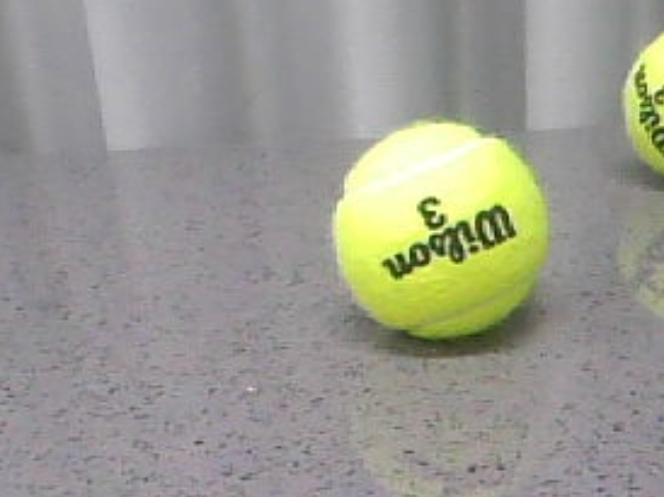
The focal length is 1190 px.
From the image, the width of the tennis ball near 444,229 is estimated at 63 mm.
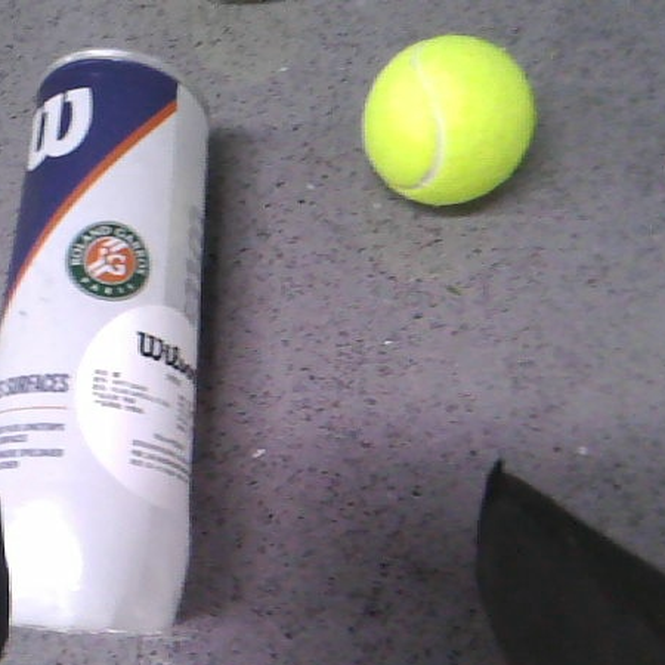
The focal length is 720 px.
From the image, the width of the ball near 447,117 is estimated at 63 mm.
